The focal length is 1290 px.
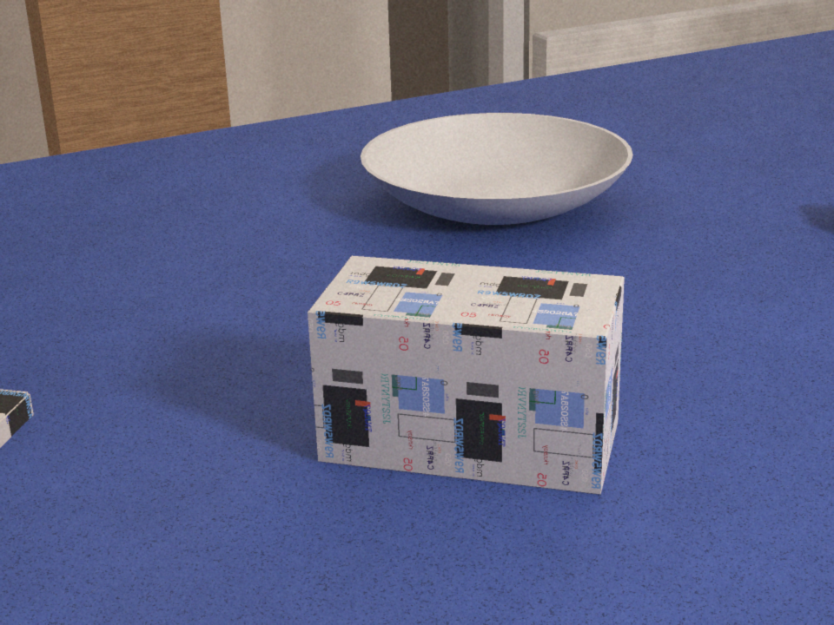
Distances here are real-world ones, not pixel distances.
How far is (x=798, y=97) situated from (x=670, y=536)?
2.180 feet

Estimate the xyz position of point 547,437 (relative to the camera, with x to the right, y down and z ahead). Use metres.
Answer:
(0.056, 0.053, 0.550)

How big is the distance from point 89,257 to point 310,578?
37.5cm

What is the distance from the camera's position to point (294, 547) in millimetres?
528

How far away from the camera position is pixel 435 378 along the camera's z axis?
1.811 ft

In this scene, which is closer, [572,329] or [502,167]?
[572,329]

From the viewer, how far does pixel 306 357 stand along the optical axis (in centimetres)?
68.2

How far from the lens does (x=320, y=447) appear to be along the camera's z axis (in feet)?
1.91

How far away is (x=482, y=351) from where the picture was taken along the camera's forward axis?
21.28 inches

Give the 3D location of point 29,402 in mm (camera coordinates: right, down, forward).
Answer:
(-189, 44, 629)

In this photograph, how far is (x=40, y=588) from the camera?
508 mm

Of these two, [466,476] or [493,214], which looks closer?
[466,476]

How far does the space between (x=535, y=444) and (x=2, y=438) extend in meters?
0.25

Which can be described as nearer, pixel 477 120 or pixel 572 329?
pixel 572 329

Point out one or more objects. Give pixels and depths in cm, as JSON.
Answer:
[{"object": "bowl", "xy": [496, 166], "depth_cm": 93.2}]

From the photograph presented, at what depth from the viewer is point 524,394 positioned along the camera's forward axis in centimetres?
54.4

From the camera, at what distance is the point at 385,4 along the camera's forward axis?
359.4cm

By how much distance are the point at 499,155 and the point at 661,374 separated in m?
0.33
